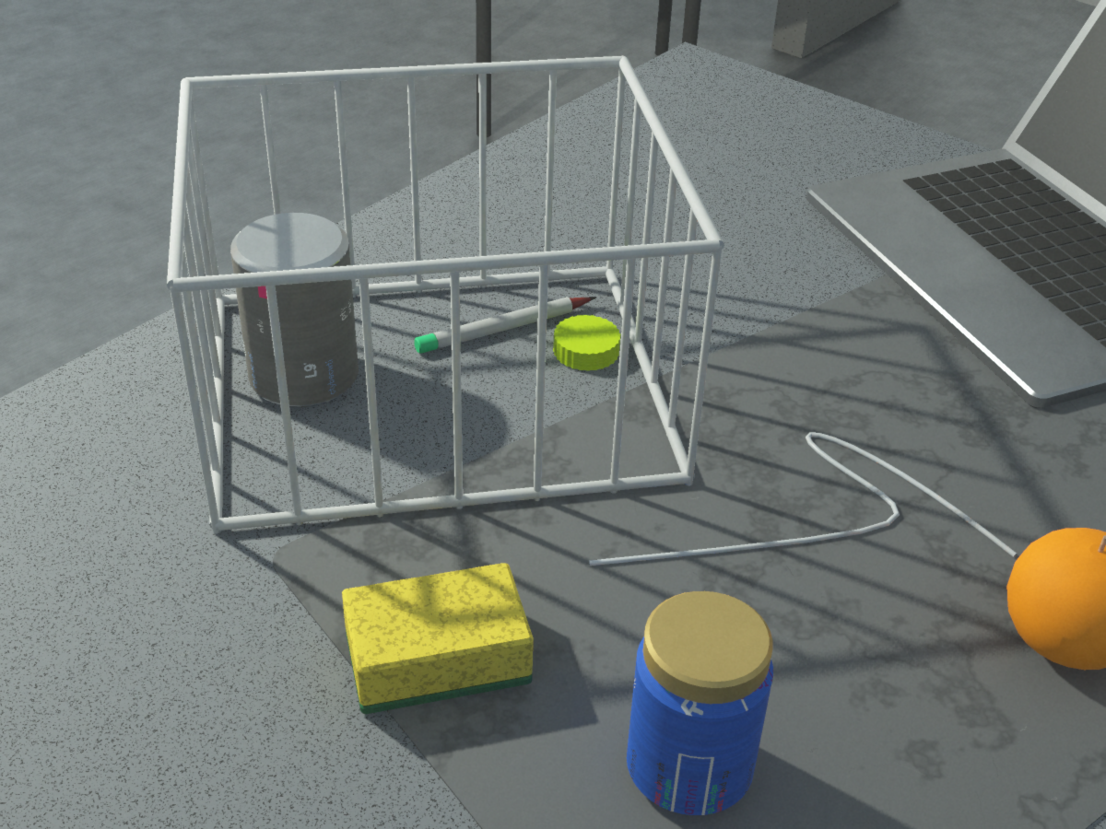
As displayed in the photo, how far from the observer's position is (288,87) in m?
2.748

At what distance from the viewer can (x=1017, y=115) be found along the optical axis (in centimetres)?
274.7

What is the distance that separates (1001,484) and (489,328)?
36.1 centimetres

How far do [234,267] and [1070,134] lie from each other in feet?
2.332

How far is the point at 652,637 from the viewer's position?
62.2 cm

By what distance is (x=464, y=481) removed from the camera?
85.1 cm

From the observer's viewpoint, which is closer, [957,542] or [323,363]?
[957,542]

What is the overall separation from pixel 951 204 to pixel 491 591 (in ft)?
1.932

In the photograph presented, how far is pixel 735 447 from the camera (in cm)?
88.5

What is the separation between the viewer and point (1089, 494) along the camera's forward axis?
0.859m

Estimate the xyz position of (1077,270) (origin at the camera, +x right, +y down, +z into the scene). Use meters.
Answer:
(0.402, -0.110, 1.040)

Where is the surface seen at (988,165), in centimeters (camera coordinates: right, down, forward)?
(37.4, -21.4, 116.7)

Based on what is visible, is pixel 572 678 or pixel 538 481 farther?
pixel 538 481

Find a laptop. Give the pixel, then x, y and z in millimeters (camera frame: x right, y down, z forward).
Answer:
(1006, 234), at (360, -143, 1079)

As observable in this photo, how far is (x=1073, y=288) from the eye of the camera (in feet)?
3.346

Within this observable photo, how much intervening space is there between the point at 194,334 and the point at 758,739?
38.4 centimetres

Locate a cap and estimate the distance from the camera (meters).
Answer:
[586, 343], 0.945 meters

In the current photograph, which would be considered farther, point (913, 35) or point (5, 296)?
point (913, 35)

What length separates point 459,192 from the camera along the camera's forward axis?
3.717 feet
